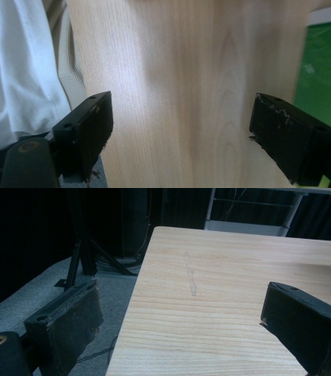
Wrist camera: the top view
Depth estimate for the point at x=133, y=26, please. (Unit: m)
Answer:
about 0.143 meters
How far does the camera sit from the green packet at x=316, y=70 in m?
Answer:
about 0.147 meters
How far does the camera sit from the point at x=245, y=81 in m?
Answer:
about 0.151 meters
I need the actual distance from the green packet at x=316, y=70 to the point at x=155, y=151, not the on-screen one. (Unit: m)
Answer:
about 0.158 meters
